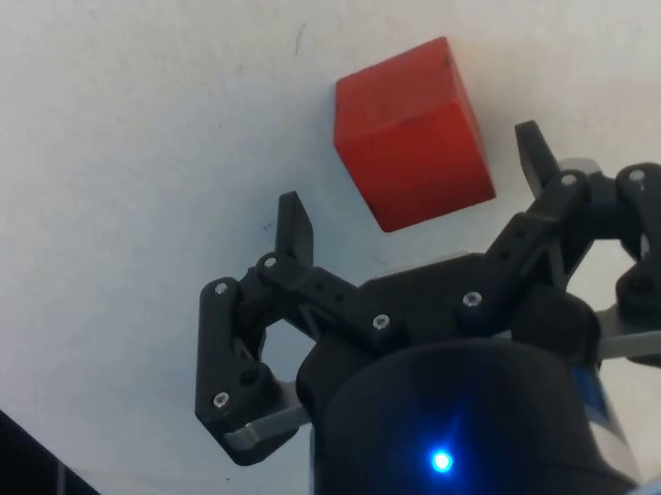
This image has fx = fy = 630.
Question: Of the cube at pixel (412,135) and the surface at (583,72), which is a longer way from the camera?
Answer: surface at (583,72)

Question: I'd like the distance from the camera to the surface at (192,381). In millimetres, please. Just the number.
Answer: 429

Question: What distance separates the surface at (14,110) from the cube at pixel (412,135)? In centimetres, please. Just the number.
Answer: 18.4

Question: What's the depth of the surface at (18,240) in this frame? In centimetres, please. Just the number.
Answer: 34.3

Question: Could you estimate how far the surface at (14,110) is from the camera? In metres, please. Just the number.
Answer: 0.287

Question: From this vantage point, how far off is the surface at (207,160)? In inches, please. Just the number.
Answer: 11.9

